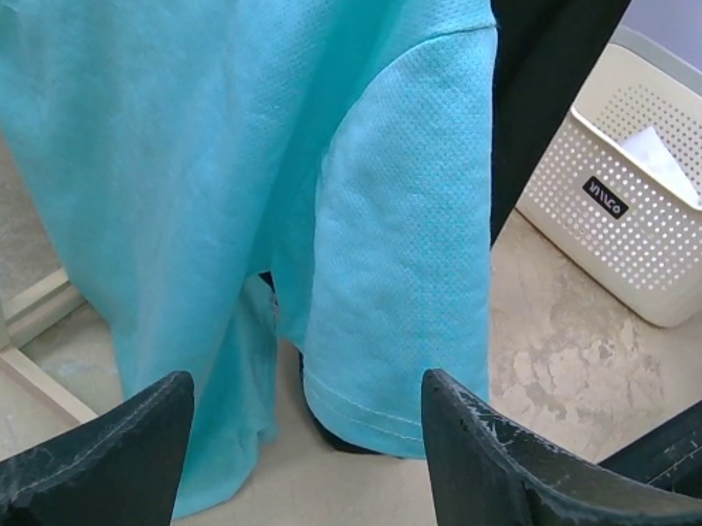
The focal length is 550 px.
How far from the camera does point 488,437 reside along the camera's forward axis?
94 millimetres

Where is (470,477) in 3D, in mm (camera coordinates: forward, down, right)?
(95, 38, 21)

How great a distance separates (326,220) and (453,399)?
87 mm

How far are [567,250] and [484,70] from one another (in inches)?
24.88

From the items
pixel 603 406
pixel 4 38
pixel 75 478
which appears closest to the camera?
pixel 75 478

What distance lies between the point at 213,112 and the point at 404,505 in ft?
1.209

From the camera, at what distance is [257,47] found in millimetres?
170

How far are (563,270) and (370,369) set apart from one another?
1.959ft

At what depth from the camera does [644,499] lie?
0.202 ft

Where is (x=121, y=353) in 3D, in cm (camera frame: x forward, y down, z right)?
(44.4, 7.5, -18.9)

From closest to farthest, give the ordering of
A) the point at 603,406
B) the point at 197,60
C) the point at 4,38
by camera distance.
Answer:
1. the point at 197,60
2. the point at 4,38
3. the point at 603,406

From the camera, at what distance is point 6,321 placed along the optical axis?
1.323ft

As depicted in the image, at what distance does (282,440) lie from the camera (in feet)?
1.483

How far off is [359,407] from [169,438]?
0.281ft

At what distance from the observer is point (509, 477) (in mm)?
76

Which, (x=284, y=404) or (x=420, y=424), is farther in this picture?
(x=284, y=404)

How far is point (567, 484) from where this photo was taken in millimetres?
72

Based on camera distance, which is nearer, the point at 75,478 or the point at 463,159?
the point at 75,478

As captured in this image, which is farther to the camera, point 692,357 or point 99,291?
point 692,357

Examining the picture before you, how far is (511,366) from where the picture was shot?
1.916 ft

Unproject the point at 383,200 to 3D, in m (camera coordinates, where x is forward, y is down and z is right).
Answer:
(0.167, -0.019, 0.010)

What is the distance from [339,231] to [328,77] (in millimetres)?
48

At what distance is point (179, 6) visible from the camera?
0.214m
